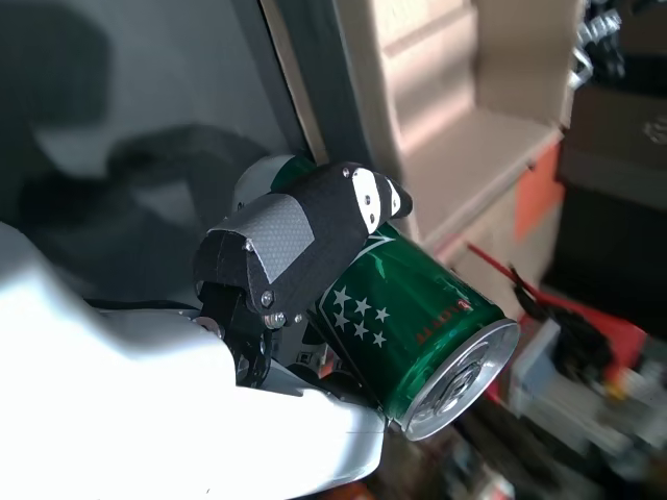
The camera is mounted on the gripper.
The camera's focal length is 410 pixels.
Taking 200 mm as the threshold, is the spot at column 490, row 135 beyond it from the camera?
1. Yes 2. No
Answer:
1.
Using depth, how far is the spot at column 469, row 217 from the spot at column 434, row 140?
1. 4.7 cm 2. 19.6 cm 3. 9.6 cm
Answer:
3.
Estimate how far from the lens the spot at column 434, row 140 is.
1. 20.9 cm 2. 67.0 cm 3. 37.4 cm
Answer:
3.
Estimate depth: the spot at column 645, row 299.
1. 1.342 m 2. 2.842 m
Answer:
2.
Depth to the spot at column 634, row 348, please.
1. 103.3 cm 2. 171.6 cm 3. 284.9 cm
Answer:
2.
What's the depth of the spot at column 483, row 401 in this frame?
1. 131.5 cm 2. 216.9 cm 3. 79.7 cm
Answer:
2.
